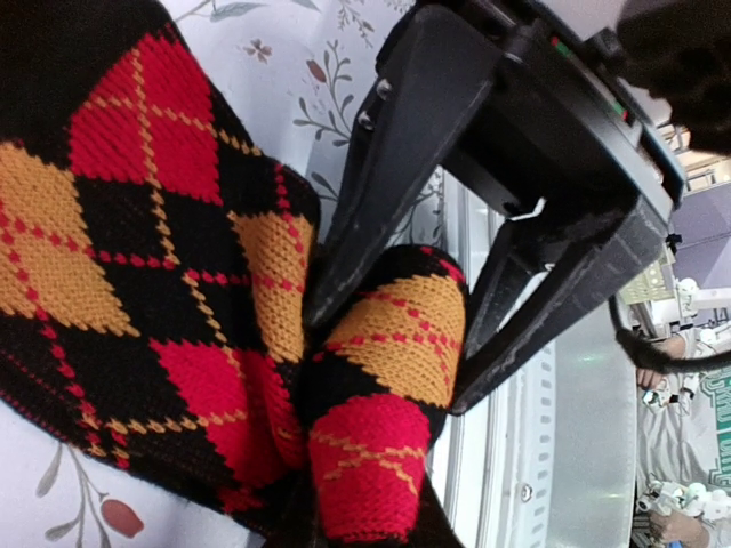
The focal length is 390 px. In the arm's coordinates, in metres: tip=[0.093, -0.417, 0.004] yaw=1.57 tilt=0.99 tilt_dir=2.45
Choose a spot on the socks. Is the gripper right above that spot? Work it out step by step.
Socks: pixel (171, 228)
Going straight down, the gripper lands at: (354, 463)
Error right in the picture ≈ -0.051 m
Error up in the picture ≈ 0.054 m
Picture right, in the arm's axes = (cos(yaw), sin(yaw)) = (cos(1.57), sin(1.57)) = (0.001, 1.000)
Picture up, in the arm's axes = (-sin(yaw), cos(yaw)) = (-1.000, 0.001)
Move = error right · picture right + error up · picture up = -0.051 · (0.001, 1.000) + 0.054 · (-1.000, 0.001) = (-0.054, -0.051) m
Target = tip + move = (0.093, -0.417) + (-0.054, -0.051) = (0.039, -0.468) m
Length of the move = √((-0.054)² + (-0.051)²) = 0.074 m
Lined up (within 0.02 m)? 0.074 ≥ 0.02, so no
